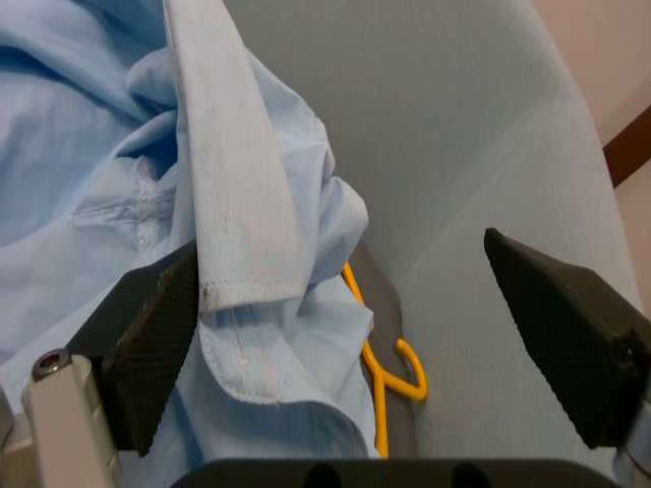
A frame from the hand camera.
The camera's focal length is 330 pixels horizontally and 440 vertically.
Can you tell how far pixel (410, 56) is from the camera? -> Somewhere near 0.473 m.
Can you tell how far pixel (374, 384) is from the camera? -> Somewhere near 0.327 m.
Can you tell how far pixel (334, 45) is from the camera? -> Somewhere near 0.481 m.
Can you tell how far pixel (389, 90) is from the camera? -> Somewhere near 0.493 m.
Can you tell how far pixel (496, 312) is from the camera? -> Somewhere near 0.382 m.
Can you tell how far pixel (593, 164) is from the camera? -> Somewhere near 0.411 m.
